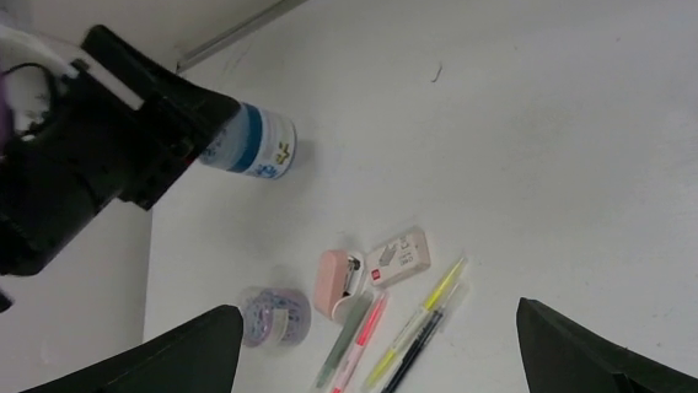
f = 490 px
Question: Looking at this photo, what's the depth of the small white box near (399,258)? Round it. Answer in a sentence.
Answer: It's roughly 40 cm from the lens.

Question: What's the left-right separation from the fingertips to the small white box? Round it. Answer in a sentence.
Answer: It's 1 cm right.

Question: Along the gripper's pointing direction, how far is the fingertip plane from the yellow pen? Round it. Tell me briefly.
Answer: Something like 12 cm.

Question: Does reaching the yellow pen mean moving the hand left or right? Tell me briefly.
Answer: Right, I think.

